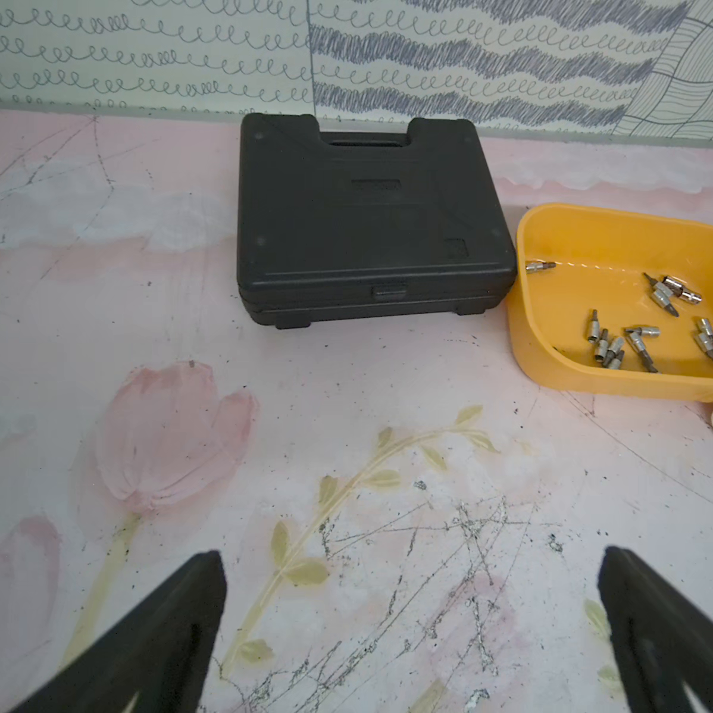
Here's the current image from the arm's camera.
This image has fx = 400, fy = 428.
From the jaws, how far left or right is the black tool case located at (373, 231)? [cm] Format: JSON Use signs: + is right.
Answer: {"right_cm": -3.1}
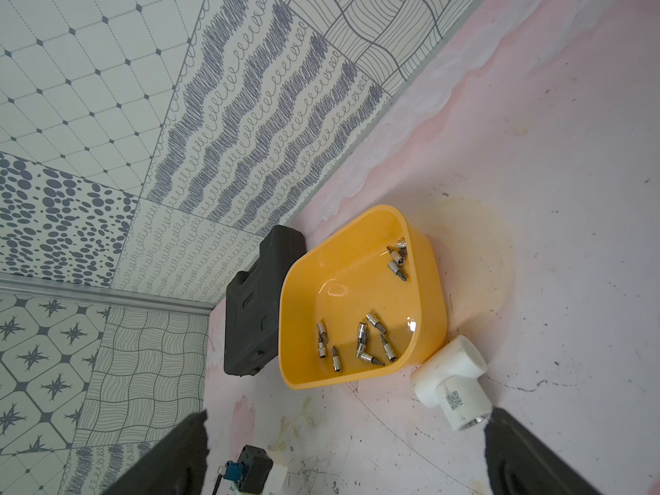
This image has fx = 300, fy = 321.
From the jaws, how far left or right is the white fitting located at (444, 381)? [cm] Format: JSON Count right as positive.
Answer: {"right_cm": 8.5}
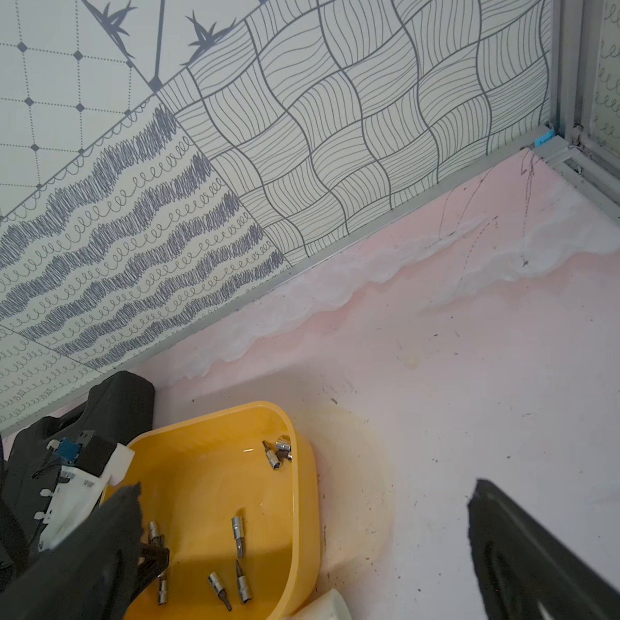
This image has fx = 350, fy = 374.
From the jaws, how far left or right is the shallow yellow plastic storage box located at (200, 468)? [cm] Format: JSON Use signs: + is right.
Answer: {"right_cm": -12.1}
